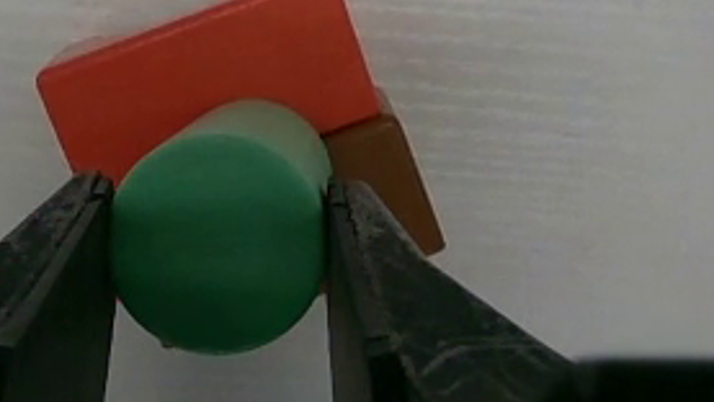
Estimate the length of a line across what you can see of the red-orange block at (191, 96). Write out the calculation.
Real size ≈ 5.9 cm
Endpoints: (60, 145), (356, 37)
Apparent size = √((356 - 60)² + (145 - 37)²) = 315 px
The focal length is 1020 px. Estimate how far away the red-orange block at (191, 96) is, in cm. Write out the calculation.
Depth = focal length · real size / apparent size = 1020 · 5.9 / 315 = 19.1 cm
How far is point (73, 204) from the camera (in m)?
0.13
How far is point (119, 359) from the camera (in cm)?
23.3
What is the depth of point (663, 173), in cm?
22.2
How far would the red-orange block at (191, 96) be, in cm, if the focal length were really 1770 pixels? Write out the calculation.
Depth = focal length · real size / apparent size = 1770 · 5.9 / 315 = 33.2 cm
